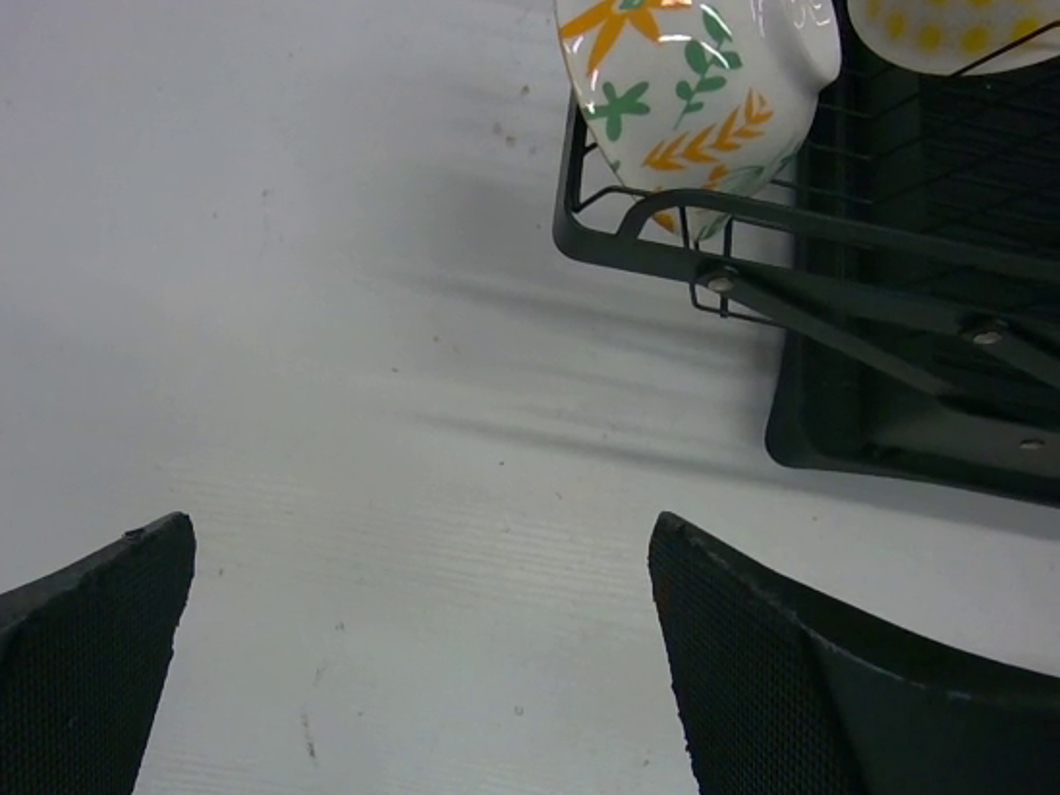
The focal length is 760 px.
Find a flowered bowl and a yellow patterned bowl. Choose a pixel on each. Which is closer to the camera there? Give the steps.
Flowered bowl: pixel (701, 70), depth ≈ 22.1 cm
Yellow patterned bowl: pixel (933, 22), depth ≈ 30.0 cm
Comparison: 22.1 < 30.0
Closer: flowered bowl
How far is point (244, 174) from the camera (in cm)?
41.2
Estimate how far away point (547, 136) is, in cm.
43.8
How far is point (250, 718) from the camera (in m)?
0.342
